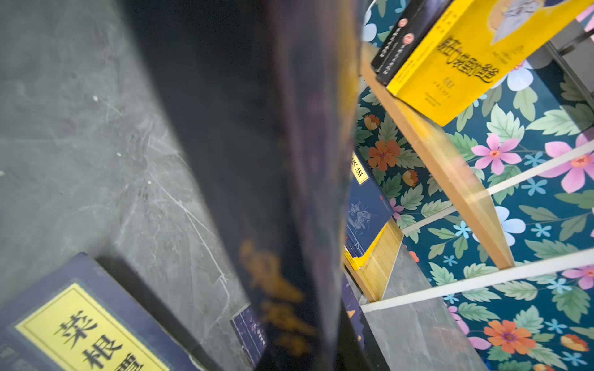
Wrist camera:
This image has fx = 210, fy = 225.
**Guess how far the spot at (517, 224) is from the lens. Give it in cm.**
Somewhere near 42.7 cm.

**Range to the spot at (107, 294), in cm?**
I'd estimate 15.5 cm.

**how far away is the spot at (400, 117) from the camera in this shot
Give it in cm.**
Around 21.8 cm.

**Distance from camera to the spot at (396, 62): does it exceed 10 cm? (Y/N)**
Y.

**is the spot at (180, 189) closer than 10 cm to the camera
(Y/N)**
N.

